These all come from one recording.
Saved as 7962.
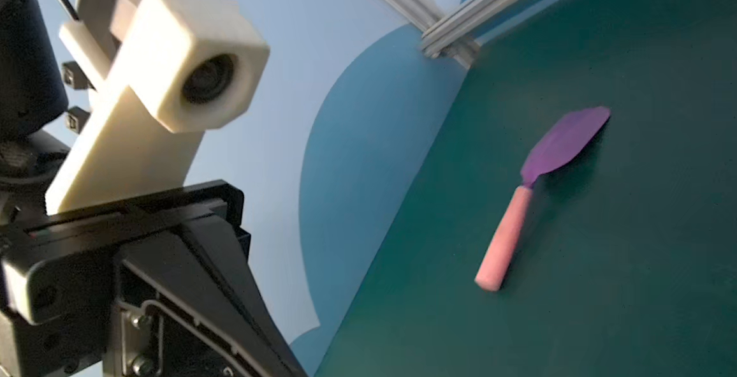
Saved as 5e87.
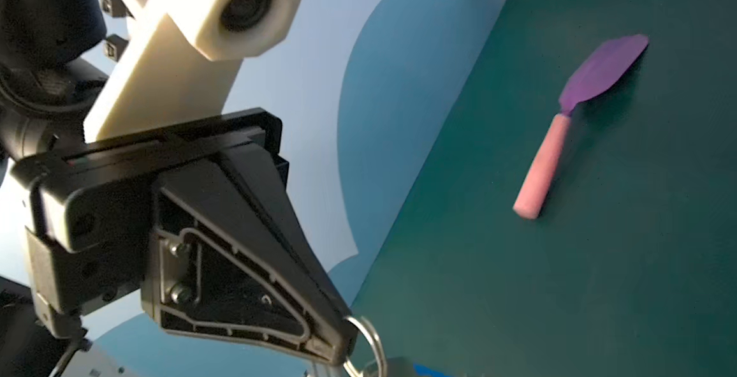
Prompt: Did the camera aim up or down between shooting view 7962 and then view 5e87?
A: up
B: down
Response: B

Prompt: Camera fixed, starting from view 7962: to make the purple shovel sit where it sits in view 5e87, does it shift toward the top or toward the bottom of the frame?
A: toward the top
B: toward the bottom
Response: A

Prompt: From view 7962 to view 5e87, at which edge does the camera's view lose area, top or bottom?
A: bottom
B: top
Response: B

